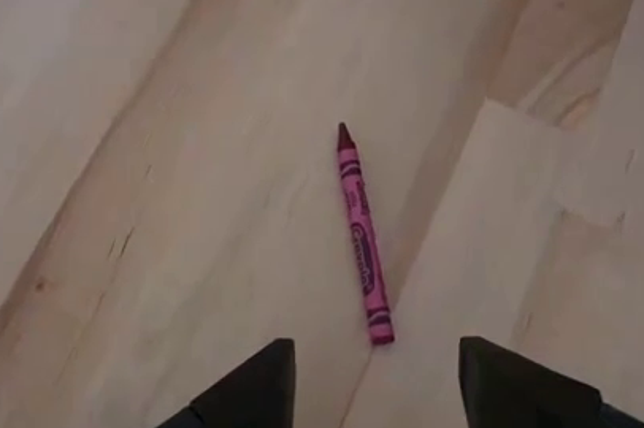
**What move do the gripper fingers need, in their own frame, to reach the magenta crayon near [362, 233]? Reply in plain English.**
Should be 0.0 inches to the left, 0.0 inches up and 4.0 inches forward.

